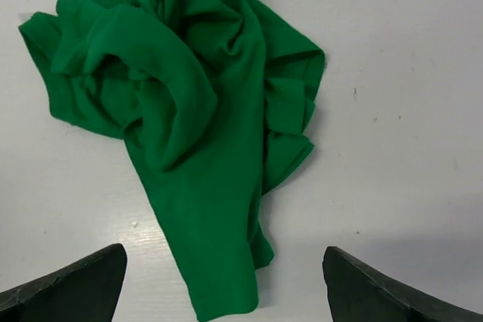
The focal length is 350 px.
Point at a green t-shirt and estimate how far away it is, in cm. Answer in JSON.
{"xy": [202, 159], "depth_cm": 31.1}
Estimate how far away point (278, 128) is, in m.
0.294
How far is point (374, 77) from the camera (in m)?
0.300
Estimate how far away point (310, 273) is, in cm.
30.5
